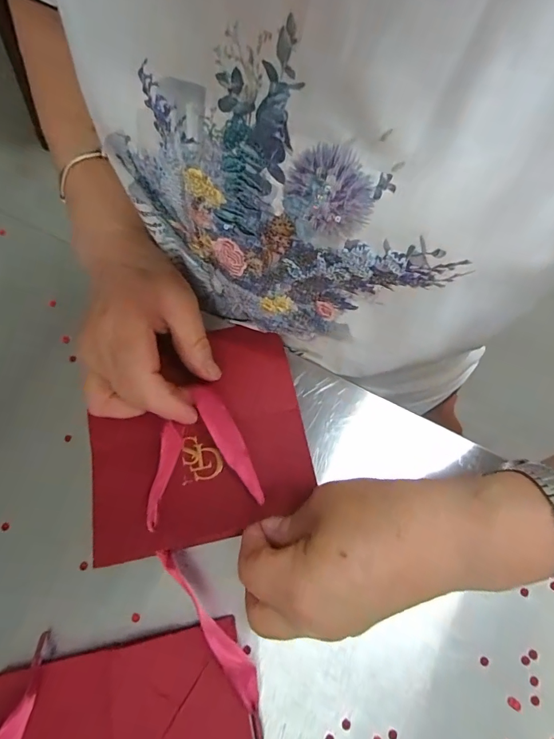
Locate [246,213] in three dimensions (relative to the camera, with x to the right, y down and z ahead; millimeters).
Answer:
(-14, -72, 184)

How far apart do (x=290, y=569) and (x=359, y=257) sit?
0.143 m

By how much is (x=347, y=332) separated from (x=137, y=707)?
236 millimetres

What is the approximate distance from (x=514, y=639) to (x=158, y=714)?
208 millimetres

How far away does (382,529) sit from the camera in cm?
17.5

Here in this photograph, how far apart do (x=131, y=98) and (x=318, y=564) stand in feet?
0.703

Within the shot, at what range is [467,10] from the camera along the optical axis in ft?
0.376

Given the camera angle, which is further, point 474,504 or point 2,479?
point 2,479

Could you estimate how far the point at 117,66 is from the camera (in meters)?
0.161

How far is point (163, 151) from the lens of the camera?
0.176m

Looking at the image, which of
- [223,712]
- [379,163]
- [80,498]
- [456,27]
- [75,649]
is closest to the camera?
[456,27]

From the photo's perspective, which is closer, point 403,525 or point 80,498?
point 403,525

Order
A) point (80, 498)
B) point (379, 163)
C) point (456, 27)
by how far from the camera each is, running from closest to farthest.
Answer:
point (456, 27), point (379, 163), point (80, 498)

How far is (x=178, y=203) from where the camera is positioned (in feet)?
0.640

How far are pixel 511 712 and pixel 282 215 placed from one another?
0.297m

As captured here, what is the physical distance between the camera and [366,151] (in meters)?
0.145

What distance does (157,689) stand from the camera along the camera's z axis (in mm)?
218

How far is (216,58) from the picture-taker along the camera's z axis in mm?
147

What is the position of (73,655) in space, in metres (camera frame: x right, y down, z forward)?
(-0.117, 0.165, 0.228)

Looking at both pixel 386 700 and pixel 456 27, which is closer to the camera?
pixel 456 27

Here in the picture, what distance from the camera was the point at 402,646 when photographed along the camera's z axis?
0.777 feet

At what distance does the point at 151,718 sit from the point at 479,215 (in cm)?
28.8

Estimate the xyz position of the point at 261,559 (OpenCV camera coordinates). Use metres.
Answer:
(-0.008, 0.094, 0.196)
